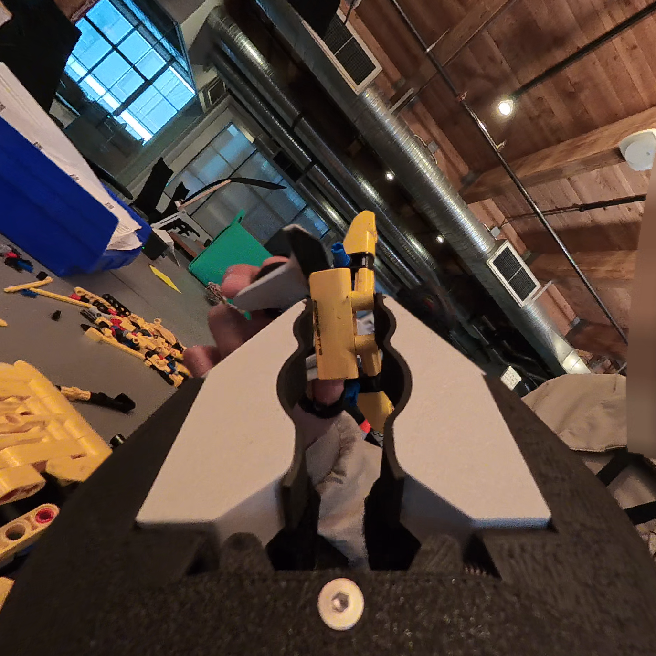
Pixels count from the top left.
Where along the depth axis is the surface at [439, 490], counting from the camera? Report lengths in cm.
6.6 cm

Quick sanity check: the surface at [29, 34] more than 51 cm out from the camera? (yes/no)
yes

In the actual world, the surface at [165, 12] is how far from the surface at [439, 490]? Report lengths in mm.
6496 mm

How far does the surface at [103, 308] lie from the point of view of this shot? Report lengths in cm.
49.3 cm

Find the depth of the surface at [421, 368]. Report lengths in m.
0.096 m

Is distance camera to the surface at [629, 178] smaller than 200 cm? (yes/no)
no

